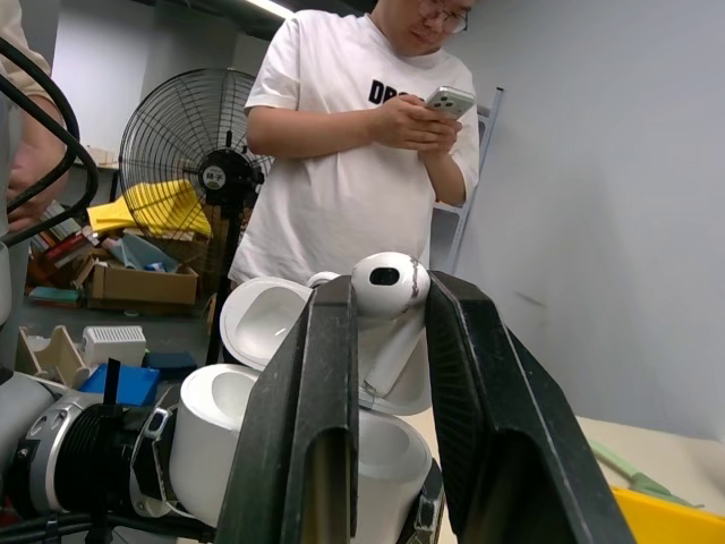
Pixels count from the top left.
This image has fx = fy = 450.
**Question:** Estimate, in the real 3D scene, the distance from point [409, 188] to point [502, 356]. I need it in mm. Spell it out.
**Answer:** Eight hundred ninety-nine millimetres

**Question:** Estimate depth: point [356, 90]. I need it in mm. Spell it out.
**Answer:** Nine hundred two millimetres

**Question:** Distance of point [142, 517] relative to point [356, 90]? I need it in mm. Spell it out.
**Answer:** Eight hundred forty-four millimetres

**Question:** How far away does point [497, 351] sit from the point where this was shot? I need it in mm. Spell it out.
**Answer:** Sixty-seven millimetres

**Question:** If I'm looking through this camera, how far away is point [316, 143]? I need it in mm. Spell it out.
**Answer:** Eight hundred eighty-one millimetres

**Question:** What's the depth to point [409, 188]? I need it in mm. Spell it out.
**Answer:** Nine hundred forty-three millimetres

